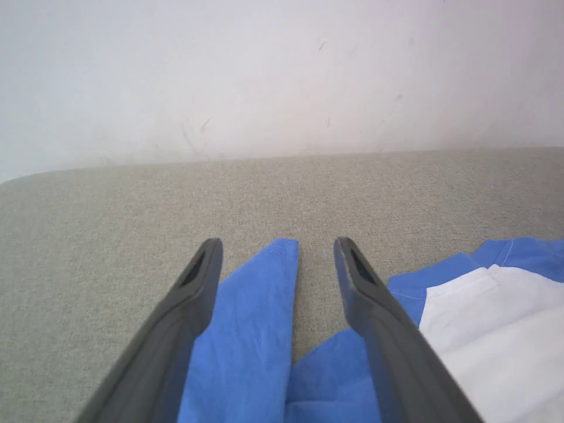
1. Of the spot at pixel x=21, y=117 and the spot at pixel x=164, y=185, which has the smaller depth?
The spot at pixel x=164, y=185.
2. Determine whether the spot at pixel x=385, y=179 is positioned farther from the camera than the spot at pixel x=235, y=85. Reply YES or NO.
NO.
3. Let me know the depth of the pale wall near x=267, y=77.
0.472 m.
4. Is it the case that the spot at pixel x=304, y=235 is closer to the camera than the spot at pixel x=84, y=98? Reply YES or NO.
YES.
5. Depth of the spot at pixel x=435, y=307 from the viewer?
0.250 m.
